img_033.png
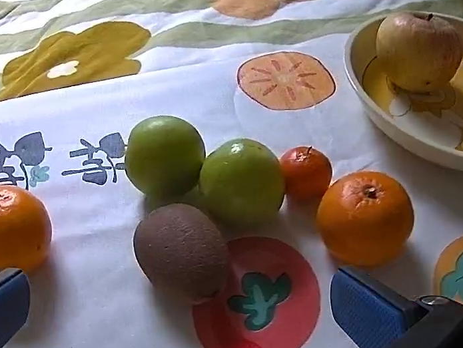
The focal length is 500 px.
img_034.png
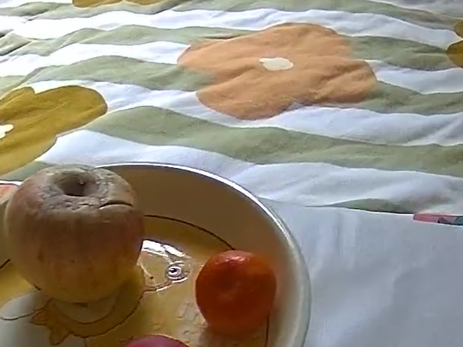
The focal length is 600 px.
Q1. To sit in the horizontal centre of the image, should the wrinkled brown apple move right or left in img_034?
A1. right

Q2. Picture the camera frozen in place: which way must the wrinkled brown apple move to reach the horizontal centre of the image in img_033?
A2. left

